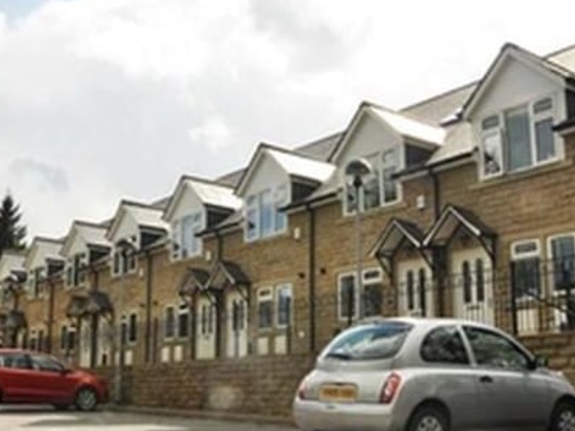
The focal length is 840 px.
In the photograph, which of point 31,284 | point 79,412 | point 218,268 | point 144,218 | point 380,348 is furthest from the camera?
point 31,284

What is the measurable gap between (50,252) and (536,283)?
29531mm

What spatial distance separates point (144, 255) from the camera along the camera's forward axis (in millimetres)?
32732

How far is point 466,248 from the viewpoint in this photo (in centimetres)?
1957

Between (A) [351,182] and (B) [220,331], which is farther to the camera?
(B) [220,331]

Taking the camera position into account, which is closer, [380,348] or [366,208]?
[380,348]

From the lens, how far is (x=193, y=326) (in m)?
28.8

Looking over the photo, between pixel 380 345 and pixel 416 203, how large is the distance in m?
11.5

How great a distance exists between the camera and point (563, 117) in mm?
17851

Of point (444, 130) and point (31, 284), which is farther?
point (31, 284)

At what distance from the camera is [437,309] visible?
19594mm

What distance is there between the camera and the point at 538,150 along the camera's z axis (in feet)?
60.8

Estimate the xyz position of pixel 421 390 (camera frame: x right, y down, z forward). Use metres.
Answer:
(1.51, 1.96, 9.42)

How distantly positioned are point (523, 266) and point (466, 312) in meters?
1.73

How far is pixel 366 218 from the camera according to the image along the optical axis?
2239cm

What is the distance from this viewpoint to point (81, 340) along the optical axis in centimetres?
3655

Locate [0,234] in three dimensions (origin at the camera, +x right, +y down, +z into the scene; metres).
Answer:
(-26.67, 1.79, 76.51)

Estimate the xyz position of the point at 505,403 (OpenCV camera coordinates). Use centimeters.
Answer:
(262, 228, 1016)

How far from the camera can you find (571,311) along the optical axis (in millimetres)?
15702

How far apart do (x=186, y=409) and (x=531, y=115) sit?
11.0 meters

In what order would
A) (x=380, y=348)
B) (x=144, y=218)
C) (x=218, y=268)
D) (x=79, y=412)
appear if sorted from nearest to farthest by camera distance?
(x=380, y=348) < (x=79, y=412) < (x=218, y=268) < (x=144, y=218)

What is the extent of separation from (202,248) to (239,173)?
22.0 feet

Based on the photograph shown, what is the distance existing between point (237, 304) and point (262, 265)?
197 centimetres
